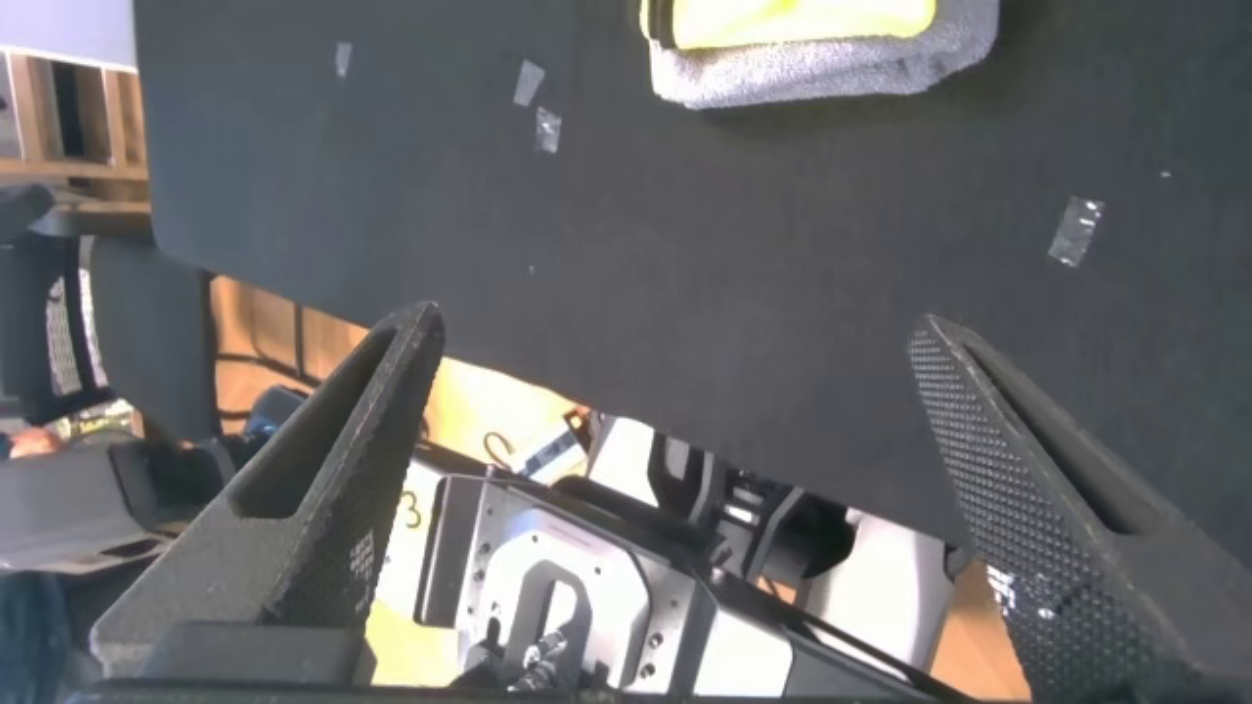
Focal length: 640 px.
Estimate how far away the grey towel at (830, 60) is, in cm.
30.0
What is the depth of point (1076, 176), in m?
0.296
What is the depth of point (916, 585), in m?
0.848
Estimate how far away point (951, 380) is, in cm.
11.2
